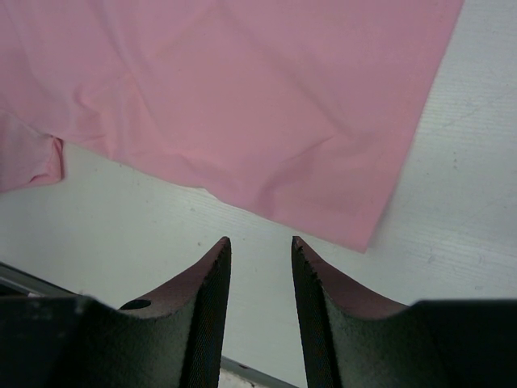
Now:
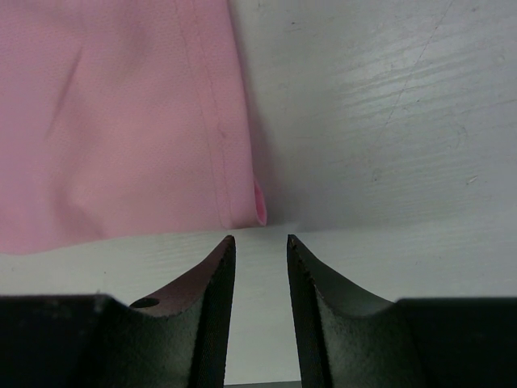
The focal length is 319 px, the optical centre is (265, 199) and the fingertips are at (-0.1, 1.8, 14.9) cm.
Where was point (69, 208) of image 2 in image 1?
[268, 194]
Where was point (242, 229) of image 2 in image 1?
[352, 251]
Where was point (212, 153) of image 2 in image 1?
[361, 207]
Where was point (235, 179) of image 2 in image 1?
[365, 224]
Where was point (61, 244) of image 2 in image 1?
[250, 209]
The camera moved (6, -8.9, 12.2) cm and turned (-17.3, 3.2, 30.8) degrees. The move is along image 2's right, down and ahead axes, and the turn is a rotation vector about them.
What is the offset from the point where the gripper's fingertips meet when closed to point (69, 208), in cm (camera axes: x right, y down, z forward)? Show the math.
Match in image 1: (268, 194)
Lens distortion: small
With the camera's turn undone = (268, 194) rotated by (17.3, -3.2, -30.8) degrees = (221, 103)
Parallax in x = 221 - 69 = 152 px
Pixels from centre = 221 - 265 = -44 px
Depth = (focal length * move right - pixels from centre * move ahead) / parallax = (319 * 6 - (-44) * 12.2) / 152 = (1914 - (-536.8)) / 152 = 2450.8 / 152 = 16.1 cm
Right of the camera = (x - centre x) * depth / focal length = (69 - 265) * 16.1 / 319 = -9.9 cm
Down from the camera = (y - centre y) * depth / focal length = (208 - 199) * 16.1 / 319 = 0.5 cm
Offset = (right, down, depth) - fingertips = (-9.9, 0.5, 16.1) - (-0.1, 1.8, 14.9) = (-9.8, -1.3, 1.2) cm
Would the fingertips close on that exact spot? no
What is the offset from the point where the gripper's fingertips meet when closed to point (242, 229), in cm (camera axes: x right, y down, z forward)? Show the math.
Match in image 1: (352, 251)
Lens distortion: small
With the camera's turn undone = (352, 251) rotated by (17.3, -3.2, -30.8) degrees = (324, 111)
Parallax in y = 111 - 229 = -118 px
Pixels from centre = 111 - 199 = -88 px
Depth = (focal length * move down - pixels from centre * move ahead) / parallax = (319 * (-8.9) - (-88) * 12.2) / (-118) = (-2839.1 - (-1073.6)) / (-118) = -1765.5 / (-118) = 15.0 cm
Right of the camera = (x - centre x) * depth / focal length = (242 - 265) * 15.0 / 319 = -1.1 cm
Down from the camera = (y - centre y) * depth / focal length = (229 - 199) * 15.0 / 319 = 1.4 cm
Offset = (right, down, depth) - fingertips = (-1.1, 1.4, 15.0) - (-0.1, 1.8, 14.9) = (-1.0, -0.4, 0.1) cm
Would the fingertips close on that exact spot? yes
